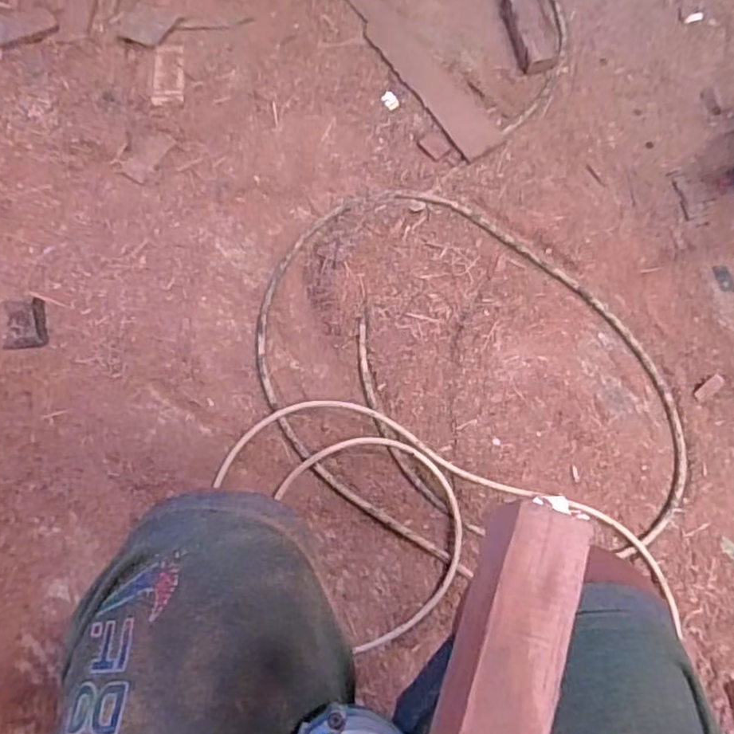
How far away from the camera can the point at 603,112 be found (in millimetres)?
819

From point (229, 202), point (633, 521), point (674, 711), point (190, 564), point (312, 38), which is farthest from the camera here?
point (312, 38)

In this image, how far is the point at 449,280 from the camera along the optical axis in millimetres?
738

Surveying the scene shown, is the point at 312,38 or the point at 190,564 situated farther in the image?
the point at 312,38

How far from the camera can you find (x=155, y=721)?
30.7 cm

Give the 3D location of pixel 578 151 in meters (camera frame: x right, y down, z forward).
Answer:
(0.266, -0.270, 0.800)

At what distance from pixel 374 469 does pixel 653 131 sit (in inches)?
21.86

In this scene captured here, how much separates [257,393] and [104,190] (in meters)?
0.330

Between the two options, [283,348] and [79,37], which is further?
[79,37]

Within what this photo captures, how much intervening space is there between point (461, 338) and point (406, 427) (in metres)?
0.121

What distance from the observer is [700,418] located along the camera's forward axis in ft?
2.260

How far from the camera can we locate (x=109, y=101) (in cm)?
83.5

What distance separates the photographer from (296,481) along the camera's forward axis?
2.180ft

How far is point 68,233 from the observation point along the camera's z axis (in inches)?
30.34

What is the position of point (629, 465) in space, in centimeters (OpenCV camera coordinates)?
(28.3, 10.6, 67.5)

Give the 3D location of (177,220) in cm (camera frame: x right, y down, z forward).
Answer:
(-22.8, -17.6, 77.8)

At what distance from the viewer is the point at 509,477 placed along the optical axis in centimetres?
67.1

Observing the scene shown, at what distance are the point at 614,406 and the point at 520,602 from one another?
1.893 feet

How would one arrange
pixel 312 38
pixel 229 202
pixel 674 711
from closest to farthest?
pixel 674 711 → pixel 229 202 → pixel 312 38

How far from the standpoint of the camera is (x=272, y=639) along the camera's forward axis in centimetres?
33.0

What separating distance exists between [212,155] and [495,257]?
0.374m

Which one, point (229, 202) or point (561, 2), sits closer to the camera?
point (229, 202)

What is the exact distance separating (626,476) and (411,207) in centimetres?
39.0
